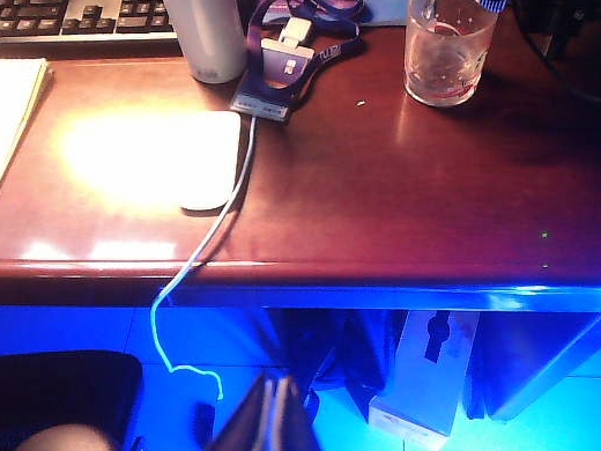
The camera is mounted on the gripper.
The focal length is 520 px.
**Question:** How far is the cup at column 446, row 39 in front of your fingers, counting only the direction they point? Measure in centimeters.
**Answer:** 37.8 centimeters.

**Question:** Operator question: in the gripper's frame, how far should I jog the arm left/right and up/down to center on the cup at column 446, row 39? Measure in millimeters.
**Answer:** 107 millimeters to the right, 35 millimeters down.

